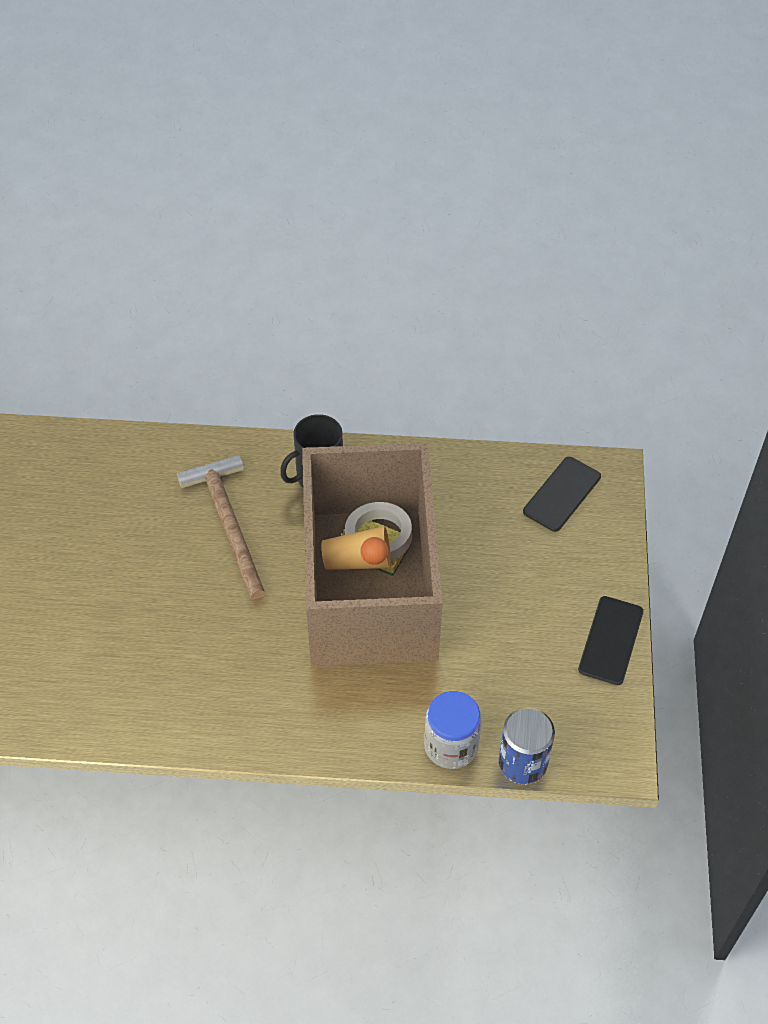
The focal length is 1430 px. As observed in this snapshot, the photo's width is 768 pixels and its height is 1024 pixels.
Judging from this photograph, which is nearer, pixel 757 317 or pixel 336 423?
pixel 336 423

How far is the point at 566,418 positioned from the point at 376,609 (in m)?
1.380

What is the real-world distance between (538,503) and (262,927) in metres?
0.957

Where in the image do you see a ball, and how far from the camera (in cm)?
[374, 550], 217.0 cm

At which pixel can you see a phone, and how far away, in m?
[562,494], 2.409 m

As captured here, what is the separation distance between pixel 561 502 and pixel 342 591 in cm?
40.5

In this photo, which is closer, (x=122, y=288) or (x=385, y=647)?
(x=385, y=647)

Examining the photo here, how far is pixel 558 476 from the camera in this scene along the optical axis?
7.977 ft

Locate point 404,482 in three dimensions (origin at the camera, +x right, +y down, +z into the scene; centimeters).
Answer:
(3.4, -4.8, 232.9)

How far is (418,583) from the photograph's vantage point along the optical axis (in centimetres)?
231.2

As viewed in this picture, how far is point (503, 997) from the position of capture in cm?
257.5

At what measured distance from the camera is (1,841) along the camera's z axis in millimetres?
2745

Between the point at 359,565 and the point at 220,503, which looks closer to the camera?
the point at 359,565

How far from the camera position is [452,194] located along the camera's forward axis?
3798 millimetres

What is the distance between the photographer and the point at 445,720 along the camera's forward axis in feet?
6.744

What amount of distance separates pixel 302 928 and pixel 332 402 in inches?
49.91

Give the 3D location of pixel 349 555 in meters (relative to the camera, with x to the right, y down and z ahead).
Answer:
(-0.054, 0.068, 2.222)

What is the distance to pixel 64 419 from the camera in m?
2.512

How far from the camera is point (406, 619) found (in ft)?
6.976
